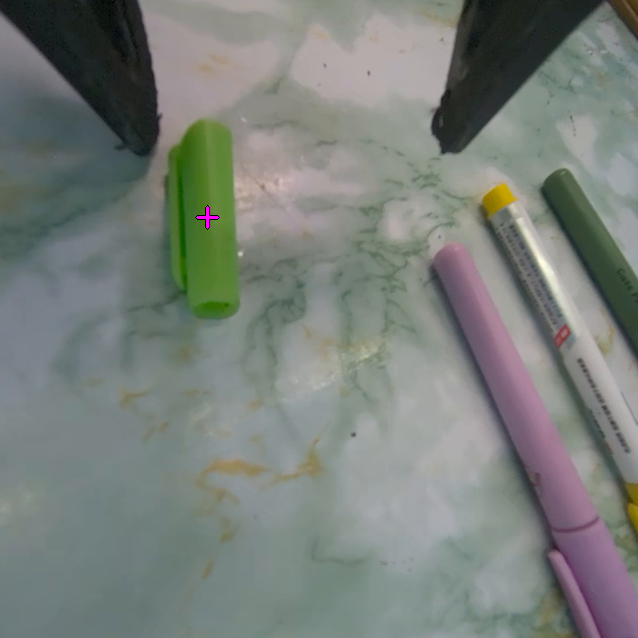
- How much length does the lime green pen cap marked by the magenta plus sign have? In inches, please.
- 1.6 inches
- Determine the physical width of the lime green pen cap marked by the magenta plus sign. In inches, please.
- 0.6 inches
